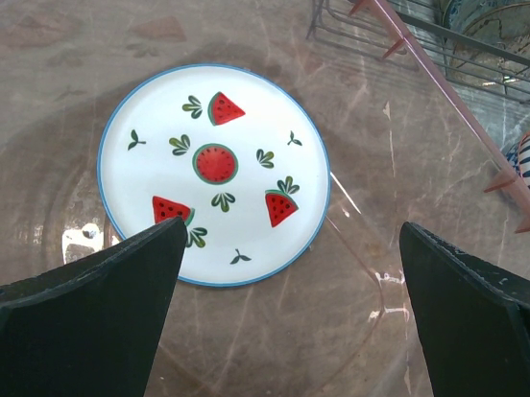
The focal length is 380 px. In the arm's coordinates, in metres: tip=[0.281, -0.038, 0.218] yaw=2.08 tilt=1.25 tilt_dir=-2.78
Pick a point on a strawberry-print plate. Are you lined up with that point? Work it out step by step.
Strawberry-print plate: at (209, 146)
Where the gripper would land if lowered vertically: (208, 273)
Offset right in the picture ≈ -0.010 m
Offset up in the picture ≈ 0.116 m
Picture right, in the arm's axes = (cos(yaw), sin(yaw)) = (cos(2.08), sin(2.08)) = (-0.487, 0.873)
Picture up, in the arm's axes = (-sin(yaw), cos(yaw)) = (-0.873, -0.487)
Move = offset right × picture right + offset up × picture up = -0.010 × (-0.487, 0.873) + 0.116 × (-0.873, -0.487) = (-0.096, -0.065) m
Target = tip + move = (0.281, -0.038) + (-0.096, -0.065) = (0.185, -0.103) m
Distance to move = √((-0.096)² + (-0.065)²) = 0.116 m
Lined up (within 0.02 m)? 0.116 ≥ 0.02, so no
